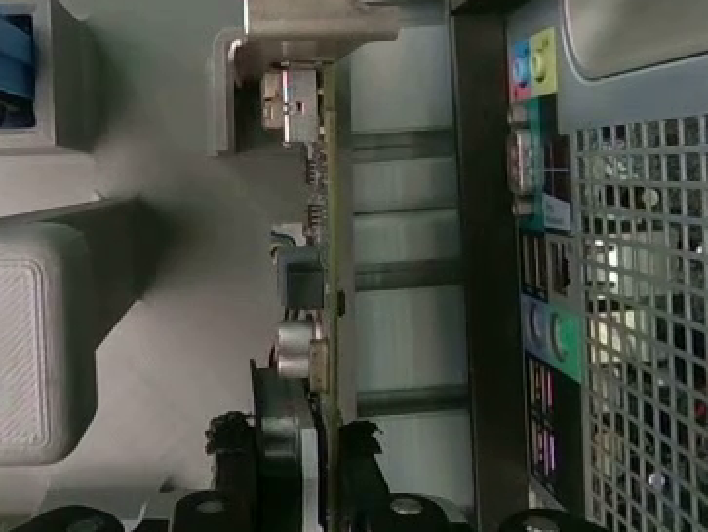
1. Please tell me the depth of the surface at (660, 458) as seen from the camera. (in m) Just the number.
0.162
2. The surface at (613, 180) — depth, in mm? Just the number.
169
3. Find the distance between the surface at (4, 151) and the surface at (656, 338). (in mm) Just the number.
160
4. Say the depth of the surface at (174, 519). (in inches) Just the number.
4.1
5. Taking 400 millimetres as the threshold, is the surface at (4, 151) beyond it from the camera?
No
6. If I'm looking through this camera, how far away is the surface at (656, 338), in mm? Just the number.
158
